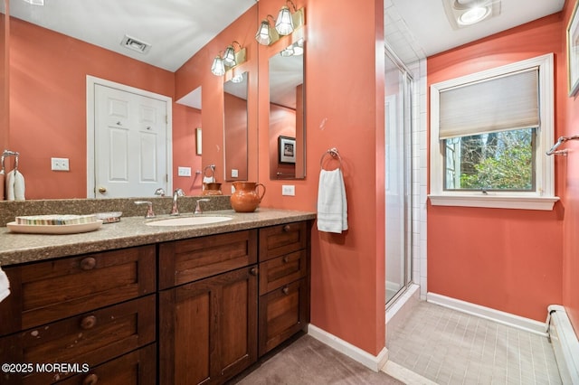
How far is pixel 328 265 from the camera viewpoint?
1.61 metres

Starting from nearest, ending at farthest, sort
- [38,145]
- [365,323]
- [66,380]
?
[66,380]
[38,145]
[365,323]

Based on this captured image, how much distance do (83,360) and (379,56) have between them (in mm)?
1916

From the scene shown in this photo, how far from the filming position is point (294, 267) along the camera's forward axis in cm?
159

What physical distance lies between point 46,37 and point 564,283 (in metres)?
3.37

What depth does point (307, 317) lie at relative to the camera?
1.69 m

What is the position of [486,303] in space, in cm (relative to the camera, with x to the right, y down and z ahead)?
(161, 91, 197)

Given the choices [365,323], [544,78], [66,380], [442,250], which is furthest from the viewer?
[442,250]

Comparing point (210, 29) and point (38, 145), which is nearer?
point (38, 145)

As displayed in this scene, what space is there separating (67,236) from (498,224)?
8.87 feet

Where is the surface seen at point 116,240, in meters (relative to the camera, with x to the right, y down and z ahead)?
(-0.60, 0.17, 0.83)

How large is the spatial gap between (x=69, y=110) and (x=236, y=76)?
1.21m

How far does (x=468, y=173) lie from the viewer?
2.14 meters

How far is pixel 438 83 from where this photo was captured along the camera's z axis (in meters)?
2.21

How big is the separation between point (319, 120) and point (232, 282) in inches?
45.6

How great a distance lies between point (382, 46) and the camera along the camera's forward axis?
1.43 m

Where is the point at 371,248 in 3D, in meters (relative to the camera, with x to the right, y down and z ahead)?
(0.48, 0.33, 1.42)

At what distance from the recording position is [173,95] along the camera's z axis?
5.17ft

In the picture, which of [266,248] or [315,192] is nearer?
[266,248]

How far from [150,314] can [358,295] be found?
3.65 ft

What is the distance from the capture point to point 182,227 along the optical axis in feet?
3.53

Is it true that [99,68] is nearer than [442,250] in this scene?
Yes

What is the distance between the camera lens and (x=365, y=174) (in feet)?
4.70
